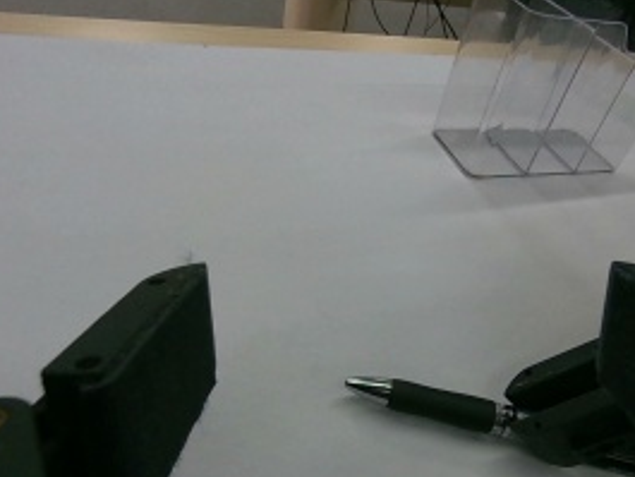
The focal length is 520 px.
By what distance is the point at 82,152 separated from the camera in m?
0.28

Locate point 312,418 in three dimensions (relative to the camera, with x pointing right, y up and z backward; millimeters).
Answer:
(-1, -63, -180)

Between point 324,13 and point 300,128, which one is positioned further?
point 324,13

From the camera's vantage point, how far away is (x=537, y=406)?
0.597ft

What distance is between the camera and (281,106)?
0.35 m

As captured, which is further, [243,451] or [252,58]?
[252,58]

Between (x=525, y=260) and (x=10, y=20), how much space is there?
43.6 cm

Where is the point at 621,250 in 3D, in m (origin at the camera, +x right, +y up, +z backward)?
(0.176, -0.007, -0.285)

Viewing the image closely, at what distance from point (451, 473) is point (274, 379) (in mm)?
70

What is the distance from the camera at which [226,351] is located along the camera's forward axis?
197mm

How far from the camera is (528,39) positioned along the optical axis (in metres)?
0.26

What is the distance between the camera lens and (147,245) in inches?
9.15

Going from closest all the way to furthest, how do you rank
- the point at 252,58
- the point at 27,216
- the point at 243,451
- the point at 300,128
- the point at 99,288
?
1. the point at 243,451
2. the point at 99,288
3. the point at 27,216
4. the point at 300,128
5. the point at 252,58

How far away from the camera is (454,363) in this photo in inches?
8.14

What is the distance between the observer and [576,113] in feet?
0.99

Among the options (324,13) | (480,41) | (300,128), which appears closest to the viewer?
(480,41)

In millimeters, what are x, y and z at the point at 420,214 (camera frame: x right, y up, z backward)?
(57, 13, -282)

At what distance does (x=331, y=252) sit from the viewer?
0.812 ft

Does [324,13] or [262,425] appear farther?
[324,13]

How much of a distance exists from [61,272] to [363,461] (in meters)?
0.14

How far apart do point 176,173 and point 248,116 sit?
78mm

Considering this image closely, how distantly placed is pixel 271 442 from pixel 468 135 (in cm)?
22.0

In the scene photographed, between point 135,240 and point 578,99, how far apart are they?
25.4 cm
